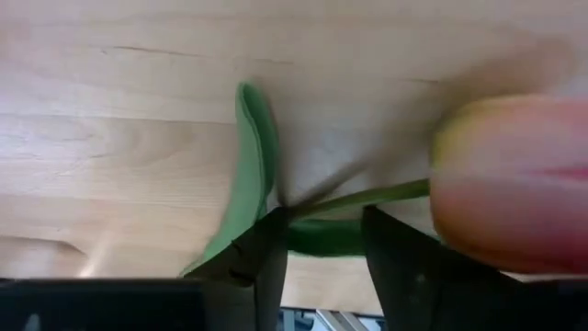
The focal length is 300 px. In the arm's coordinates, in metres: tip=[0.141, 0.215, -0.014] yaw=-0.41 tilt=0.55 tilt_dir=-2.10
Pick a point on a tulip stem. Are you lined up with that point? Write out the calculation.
Tulip stem: at (353, 199)
Going straight down, the gripper lands at: (323, 215)
Gap right in the picture: about 0.008 m
Gap up in the picture: about 0.011 m
Picture right, in the arm's axes = (cos(yaw), sin(yaw)) = (cos(-0.41), sin(-0.41)) = (0.917, -0.399)
Picture up, in the arm's axes = (-sin(yaw), cos(yaw)) = (0.399, 0.917)
Move = gap right * picture right + gap up * picture up = 0.008 * (0.917, -0.399) + 0.011 * (0.399, 0.917) = (0.012, 0.007) m
New position = tip + move = (0.141, 0.215) + (0.012, 0.007) = (0.153, 0.222) m
Length of the move = sqrt(0.012^2 + 0.007^2) = 0.014 m
Lined up (within 0.02 m)? 0.014 < 0.02, so yes
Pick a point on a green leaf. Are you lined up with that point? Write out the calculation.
Green leaf: at (250, 161)
Going straight down, the gripper lands at: (323, 215)
Gap right in the picture: about -0.025 m
Gap up in the picture: about 0.023 m
Picture right, in the arm's axes = (cos(yaw), sin(yaw)) = (cos(-0.41), sin(-0.41)) = (0.917, -0.399)
Picture up, in the arm's axes = (-sin(yaw), cos(yaw)) = (0.399, 0.917)
Move = gap right * picture right + gap up * picture up = -0.025 * (0.917, -0.399) + 0.023 * (0.399, 0.917) = (-0.014, 0.031) m
New position = tip + move = (0.141, 0.215) + (-0.014, 0.031) = (0.127, 0.246) m
Length of the move = sqrt((-0.014)^2 + 0.031^2) = 0.034 m
Lined up (within 0.02 m)? 0.034 >= 0.02, so no
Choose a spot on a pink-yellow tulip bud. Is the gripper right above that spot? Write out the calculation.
Pink-yellow tulip bud: at (510, 179)
Going straight down, the gripper lands at: (323, 215)
Gap right in the picture: about 0.037 m
Gap up in the picture: about 0.045 m
Picture right, in the arm's axes = (cos(yaw), sin(yaw)) = (cos(-0.41), sin(-0.41)) = (0.917, -0.399)
Picture up, in the arm's axes = (-sin(yaw), cos(yaw)) = (0.399, 0.917)
Move = gap right * picture right + gap up * picture up = 0.037 * (0.917, -0.399) + 0.045 * (0.399, 0.917) = (0.052, 0.027) m
New position = tip + move = (0.141, 0.215) + (0.052, 0.027) = (0.193, 0.242) m
Length of the move = sqrt(0.052^2 + 0.027^2) = 0.059 m
Lined up (within 0.02 m)? 0.059 >= 0.02, so no
